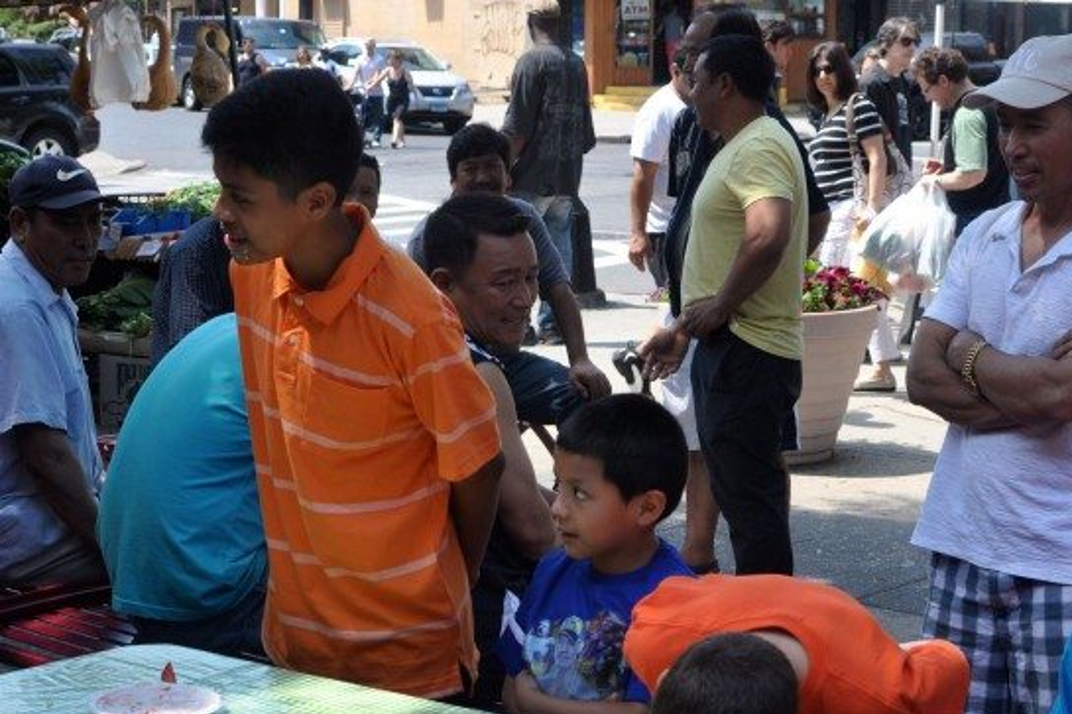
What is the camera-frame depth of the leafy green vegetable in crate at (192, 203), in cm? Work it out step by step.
Opposite edges: (161, 206), (218, 187)
Real size parallel to the image plane: about 29.4 cm
Apparent size = sqrt((218 - 161)^2 + (206 - 187)^2) = 60 px
Focal length: about 2040 px
Depth = focal length * real size / apparent size = 2040 * 29.4 / 60 = 999.6 cm
